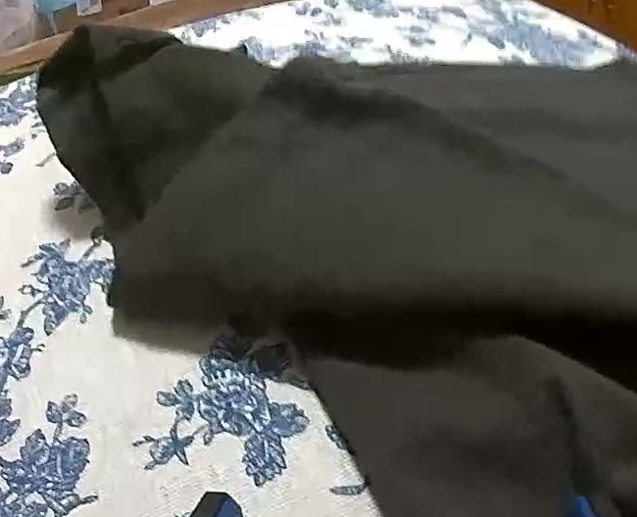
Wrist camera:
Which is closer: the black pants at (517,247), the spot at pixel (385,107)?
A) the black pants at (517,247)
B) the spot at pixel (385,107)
A)
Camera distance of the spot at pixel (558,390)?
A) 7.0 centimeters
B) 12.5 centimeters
B)
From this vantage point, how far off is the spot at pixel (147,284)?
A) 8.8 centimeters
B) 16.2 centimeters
B)
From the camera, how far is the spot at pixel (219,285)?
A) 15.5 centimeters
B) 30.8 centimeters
A)
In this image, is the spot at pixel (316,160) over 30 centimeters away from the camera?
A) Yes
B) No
B)
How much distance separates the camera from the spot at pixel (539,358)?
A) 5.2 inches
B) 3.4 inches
A)
